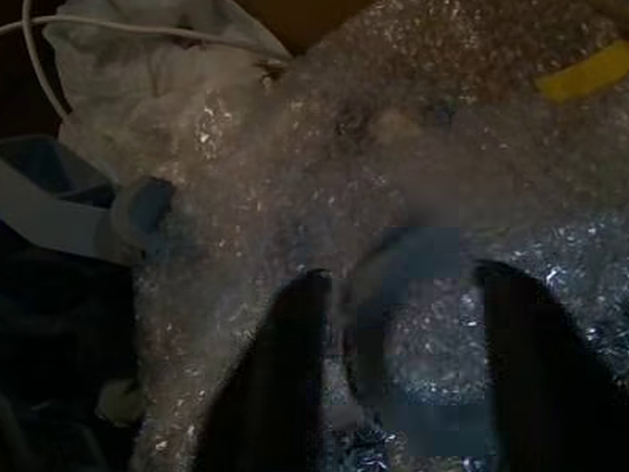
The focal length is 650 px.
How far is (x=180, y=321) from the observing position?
0.249 m

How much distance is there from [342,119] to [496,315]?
0.158m

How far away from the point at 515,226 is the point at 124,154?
0.765 feet

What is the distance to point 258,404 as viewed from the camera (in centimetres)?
8.0

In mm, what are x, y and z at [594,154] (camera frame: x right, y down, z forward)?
(91, -26, 204)

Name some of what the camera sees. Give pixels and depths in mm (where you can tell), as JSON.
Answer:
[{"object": "yellow strip", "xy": [596, 65], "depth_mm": 219}, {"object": "cord", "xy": [151, 26]}]

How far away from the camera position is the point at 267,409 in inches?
3.13

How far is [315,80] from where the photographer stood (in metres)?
0.249

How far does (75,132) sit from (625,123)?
29.8 cm

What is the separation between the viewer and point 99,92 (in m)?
0.380

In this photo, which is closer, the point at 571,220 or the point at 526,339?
the point at 526,339

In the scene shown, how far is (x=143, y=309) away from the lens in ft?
0.857

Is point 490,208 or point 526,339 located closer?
point 526,339

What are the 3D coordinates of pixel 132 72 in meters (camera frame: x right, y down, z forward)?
(-0.106, -0.096, 0.380)

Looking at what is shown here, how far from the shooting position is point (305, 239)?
8.76 inches

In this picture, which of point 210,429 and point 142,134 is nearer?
point 210,429

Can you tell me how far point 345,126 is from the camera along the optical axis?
245 millimetres

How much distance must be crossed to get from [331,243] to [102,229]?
0.367ft
